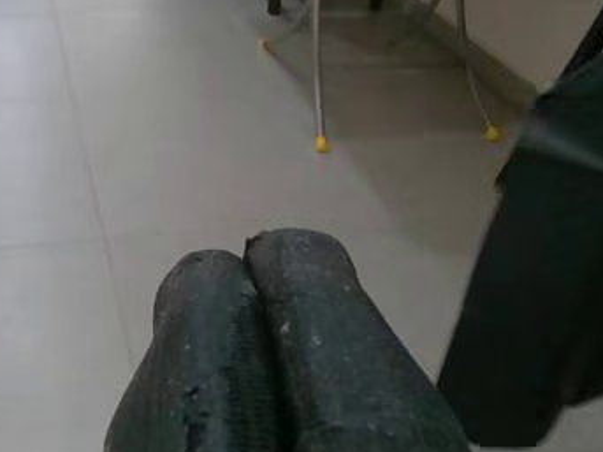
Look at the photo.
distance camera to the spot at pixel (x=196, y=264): 0.088 m
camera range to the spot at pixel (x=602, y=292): 0.654 m
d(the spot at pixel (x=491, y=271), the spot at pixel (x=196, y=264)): 0.608 m
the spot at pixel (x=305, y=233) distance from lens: 0.095 m
